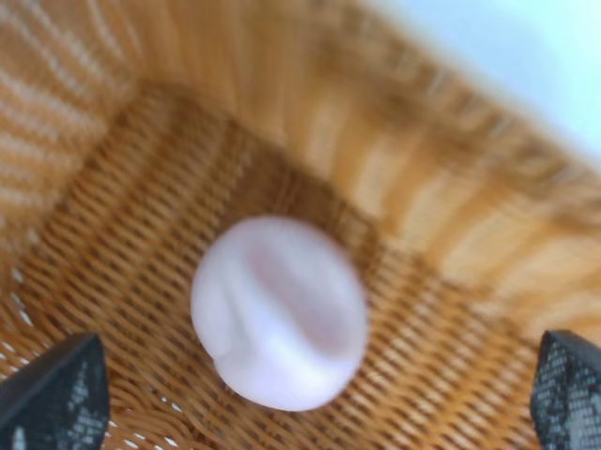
For this image, is the spot at (109, 117) less than 60 centimetres away from the camera? Format: JSON Answer: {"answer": true}
Give me the range from the camera to the spot at (455, 366). Use cm. Format: JSON Answer: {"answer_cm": 24.2}
What's the depth of the spot at (393, 410) in this frame in cm? Format: JSON Answer: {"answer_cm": 24.1}
What's the distance from my viewpoint to the spot at (61, 322) in cm? Format: JSON Answer: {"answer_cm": 24.0}
How far is the spot at (109, 117) to the spot at (293, 229) in cm? Format: JSON Answer: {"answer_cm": 9.1}
Checking: how far is the spot at (161, 395) from my camera right now in cm? Format: JSON Answer: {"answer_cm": 24.1}
